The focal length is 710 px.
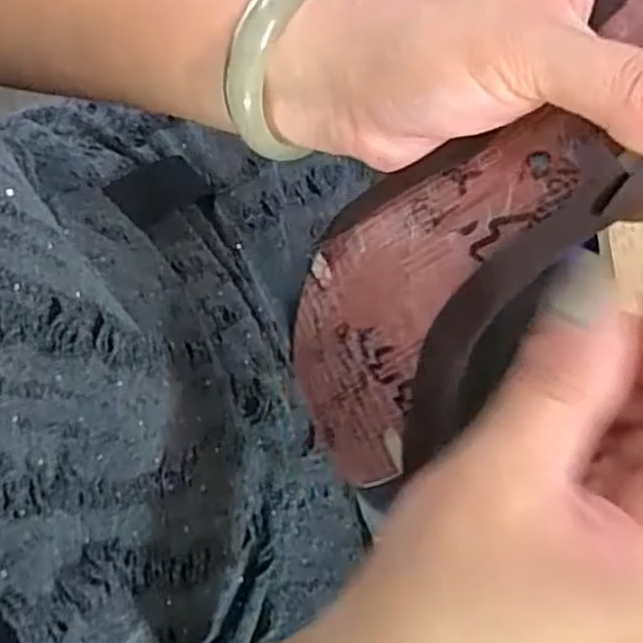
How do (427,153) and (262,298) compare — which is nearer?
(427,153)

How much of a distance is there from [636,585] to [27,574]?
16.8cm

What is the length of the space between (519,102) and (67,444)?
0.189 meters

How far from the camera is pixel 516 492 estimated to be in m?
0.174

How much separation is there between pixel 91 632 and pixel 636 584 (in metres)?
0.167

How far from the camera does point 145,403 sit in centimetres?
27.7

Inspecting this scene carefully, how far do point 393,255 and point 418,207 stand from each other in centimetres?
1.8

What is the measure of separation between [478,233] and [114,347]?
132mm

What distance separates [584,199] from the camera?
0.651 ft

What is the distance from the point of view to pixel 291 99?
0.753ft

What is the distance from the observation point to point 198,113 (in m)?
0.271

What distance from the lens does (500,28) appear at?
0.178 meters

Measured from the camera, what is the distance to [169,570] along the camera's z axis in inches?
11.92

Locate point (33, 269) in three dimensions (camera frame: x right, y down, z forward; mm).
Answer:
(-90, -17, 222)

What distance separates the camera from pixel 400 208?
0.231 meters

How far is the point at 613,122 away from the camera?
176mm

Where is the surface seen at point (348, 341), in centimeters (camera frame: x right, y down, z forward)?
(1.0, 0.6, 26.7)

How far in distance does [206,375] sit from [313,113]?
151 mm

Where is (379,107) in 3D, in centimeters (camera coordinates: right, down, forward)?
(1.7, -6.4, 20.3)
